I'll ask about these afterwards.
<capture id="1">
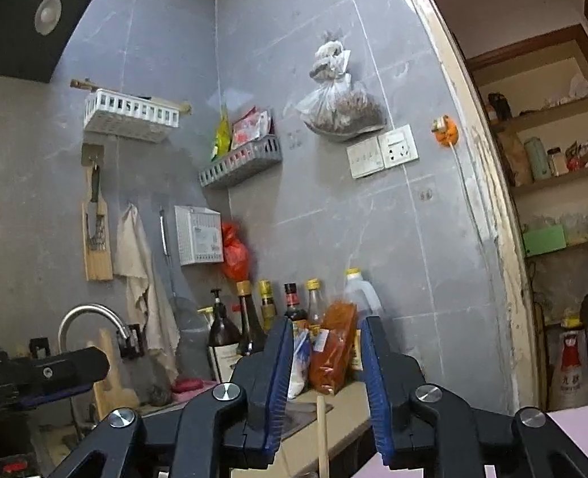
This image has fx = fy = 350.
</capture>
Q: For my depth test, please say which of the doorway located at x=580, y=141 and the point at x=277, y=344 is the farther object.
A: the doorway located at x=580, y=141
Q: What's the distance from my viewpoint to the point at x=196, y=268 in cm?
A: approximately 95.7 cm
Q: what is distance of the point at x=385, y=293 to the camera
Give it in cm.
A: approximately 77.5 cm
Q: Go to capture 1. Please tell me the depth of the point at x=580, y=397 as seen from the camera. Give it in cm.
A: approximately 106.4 cm
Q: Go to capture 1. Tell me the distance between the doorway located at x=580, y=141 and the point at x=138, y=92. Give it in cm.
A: approximately 212.9 cm
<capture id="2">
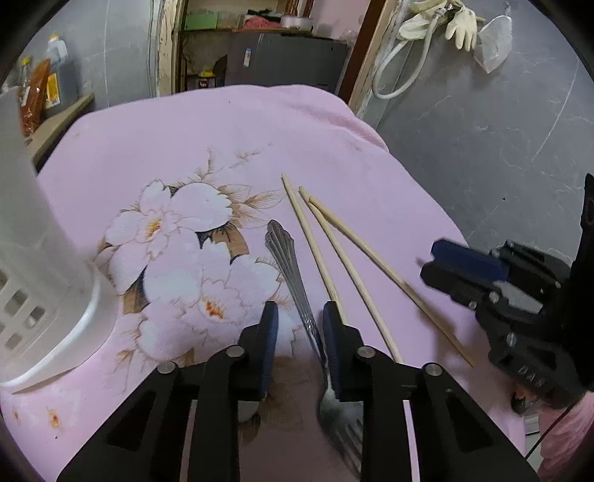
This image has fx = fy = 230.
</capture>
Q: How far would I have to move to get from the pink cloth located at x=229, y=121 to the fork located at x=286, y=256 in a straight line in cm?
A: approximately 19.4 cm
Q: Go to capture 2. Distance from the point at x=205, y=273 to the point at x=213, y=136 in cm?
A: approximately 16.3 cm
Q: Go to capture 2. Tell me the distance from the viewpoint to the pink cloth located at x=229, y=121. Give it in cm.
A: approximately 23.3 cm
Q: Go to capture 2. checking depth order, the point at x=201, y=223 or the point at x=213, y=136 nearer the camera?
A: the point at x=201, y=223
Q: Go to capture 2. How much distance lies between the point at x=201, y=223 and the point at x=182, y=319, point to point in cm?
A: approximately 6.8 cm
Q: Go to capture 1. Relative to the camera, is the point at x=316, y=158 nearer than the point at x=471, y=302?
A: no
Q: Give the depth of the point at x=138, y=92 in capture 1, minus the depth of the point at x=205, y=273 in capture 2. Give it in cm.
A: 78.5 cm
